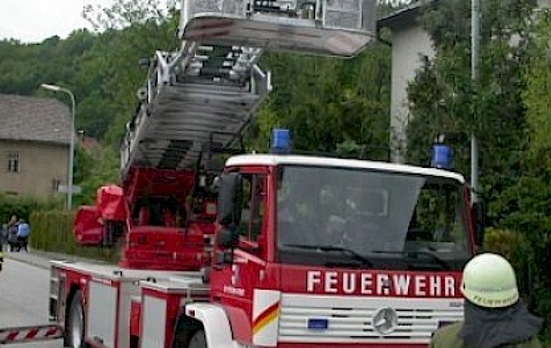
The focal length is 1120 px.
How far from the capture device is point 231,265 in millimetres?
9199

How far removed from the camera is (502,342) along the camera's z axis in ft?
14.2

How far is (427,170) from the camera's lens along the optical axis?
9445mm

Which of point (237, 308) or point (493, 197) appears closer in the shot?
point (237, 308)

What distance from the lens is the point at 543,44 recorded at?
1283 centimetres

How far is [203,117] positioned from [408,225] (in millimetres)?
4565

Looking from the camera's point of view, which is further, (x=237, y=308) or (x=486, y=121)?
(x=486, y=121)

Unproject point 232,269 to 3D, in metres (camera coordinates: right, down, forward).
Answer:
(-0.35, 0.78, 9.18)

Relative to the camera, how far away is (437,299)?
8.91 metres

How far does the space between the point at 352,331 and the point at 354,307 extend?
19 centimetres

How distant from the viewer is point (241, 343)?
8.81m

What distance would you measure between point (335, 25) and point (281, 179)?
9.01ft

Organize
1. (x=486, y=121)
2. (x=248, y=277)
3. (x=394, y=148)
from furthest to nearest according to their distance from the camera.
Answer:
(x=394, y=148) > (x=486, y=121) > (x=248, y=277)

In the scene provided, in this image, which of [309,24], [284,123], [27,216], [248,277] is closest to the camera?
[248,277]

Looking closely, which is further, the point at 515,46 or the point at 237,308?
the point at 515,46

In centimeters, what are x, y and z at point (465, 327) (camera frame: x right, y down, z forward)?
(76, 62, 448)

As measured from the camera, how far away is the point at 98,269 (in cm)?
1315

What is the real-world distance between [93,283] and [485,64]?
23.6ft

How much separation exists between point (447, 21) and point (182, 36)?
8.30 m

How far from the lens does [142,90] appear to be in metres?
13.7

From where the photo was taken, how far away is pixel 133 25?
4133 cm

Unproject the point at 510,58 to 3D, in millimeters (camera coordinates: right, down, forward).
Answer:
(3653, -1791, 17301)

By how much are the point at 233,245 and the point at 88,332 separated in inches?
178
